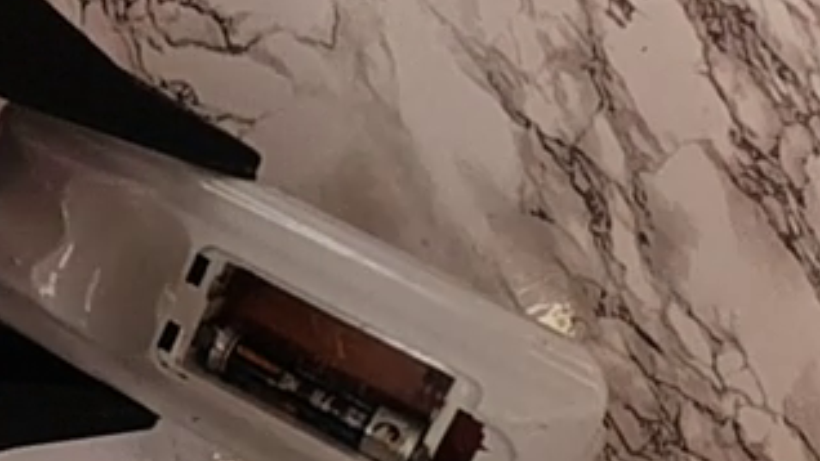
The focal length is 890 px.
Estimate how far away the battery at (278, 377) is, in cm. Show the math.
True span ≈ 4.5 cm
Edges: (199, 335), (415, 452)
Span in the image = √((415 − 199)² + (452 − 335)²) = 246 px
Depth = focal length × true span ÷ span in the image = 890 × 4.5 ÷ 246 = 16.3 cm
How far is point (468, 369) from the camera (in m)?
0.153
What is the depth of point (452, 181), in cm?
26.8
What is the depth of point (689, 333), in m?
0.280
